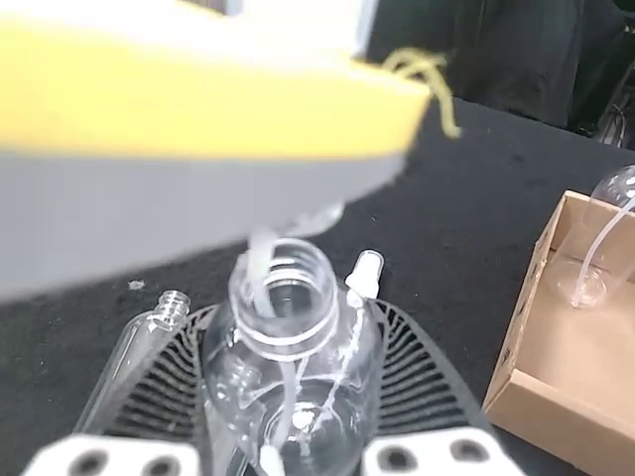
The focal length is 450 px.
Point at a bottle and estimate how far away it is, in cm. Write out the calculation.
Pixel: (292, 376)
Edge pixels: (202, 357), (382, 357)
Span in pixels = 382 - 202 = 180 px
Real span ~ 4.2 cm
Depth = focal length * real span / span in pixels = 450 * 4.2 / 180 = 10.5 cm
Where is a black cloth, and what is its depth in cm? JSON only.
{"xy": [454, 227], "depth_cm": 32.5}
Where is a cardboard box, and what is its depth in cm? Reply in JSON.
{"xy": [578, 374], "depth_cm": 25.9}
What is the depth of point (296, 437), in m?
0.106
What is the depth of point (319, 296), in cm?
10.2
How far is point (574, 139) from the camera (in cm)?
38.0
